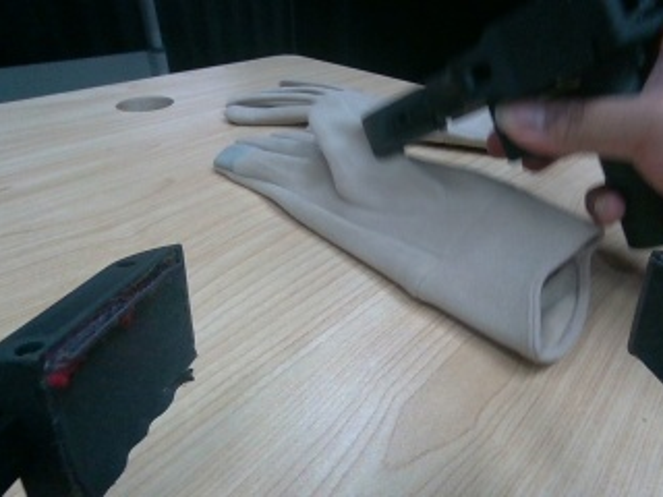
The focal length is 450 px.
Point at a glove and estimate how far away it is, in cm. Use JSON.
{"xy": [483, 251], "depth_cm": 19.6}
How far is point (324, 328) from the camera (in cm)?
18.5
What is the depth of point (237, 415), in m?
0.149
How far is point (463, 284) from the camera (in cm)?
19.1
